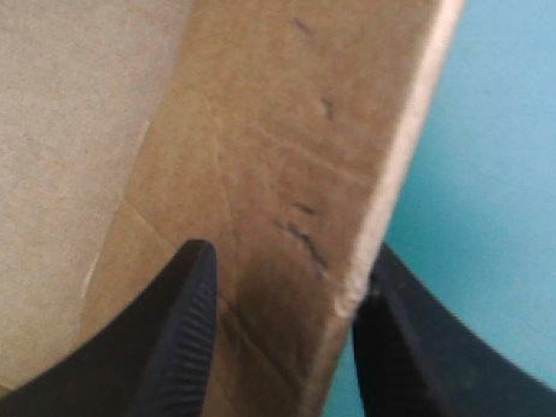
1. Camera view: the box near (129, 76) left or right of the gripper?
In this image, the box near (129, 76) sits on the gripper's left.
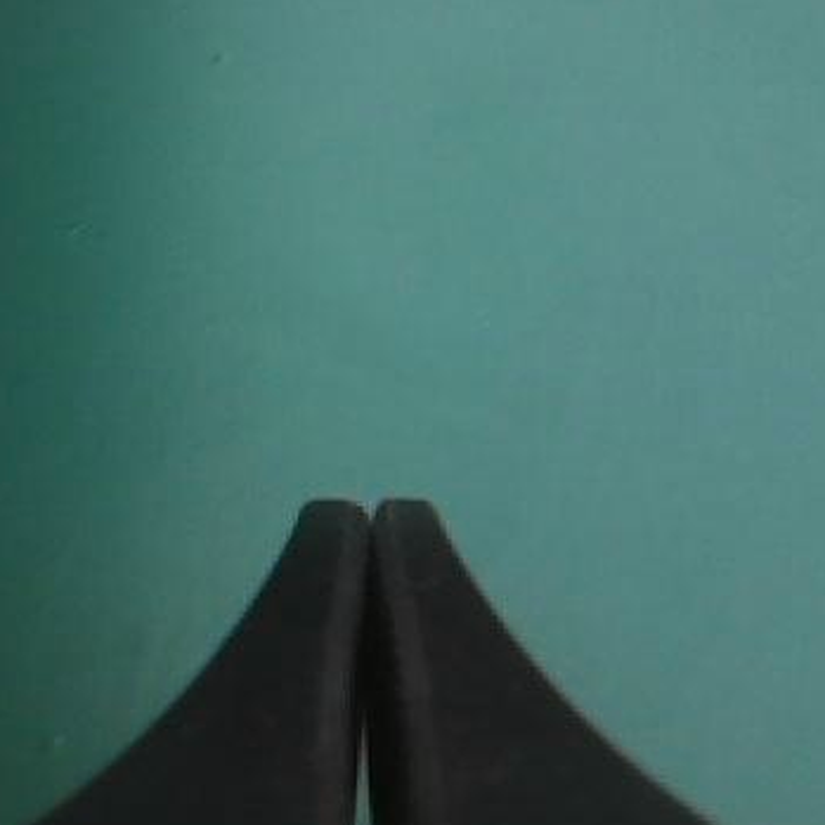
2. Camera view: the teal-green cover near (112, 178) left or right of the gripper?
In this image, the teal-green cover near (112, 178) sits on the gripper's left.
